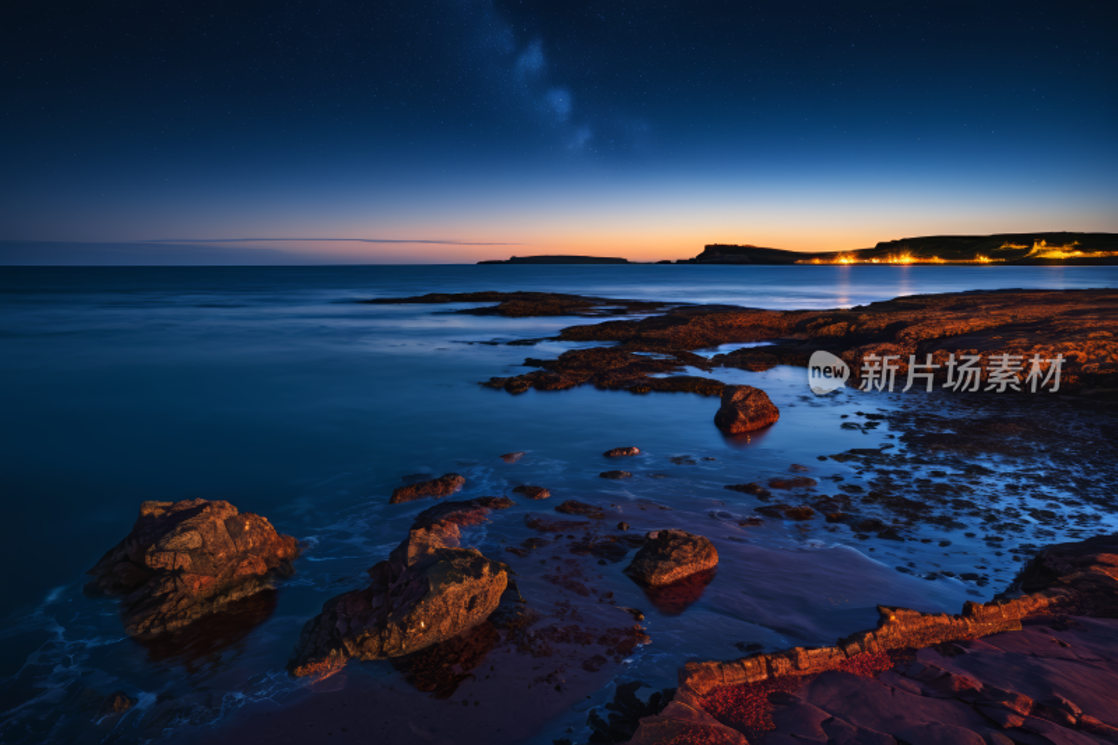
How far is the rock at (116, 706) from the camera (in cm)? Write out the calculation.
Edges: (98, 710), (135, 701)
Actual size ~ 29.1 cm
Size in the image = sqrt((135 - 98)**2 + (710 - 701)**2) = 38 px
Focal length ~ 570 px
Depth = focal length * actual size / size in the image = 570 * 29.1 / 38 = 436.5 cm
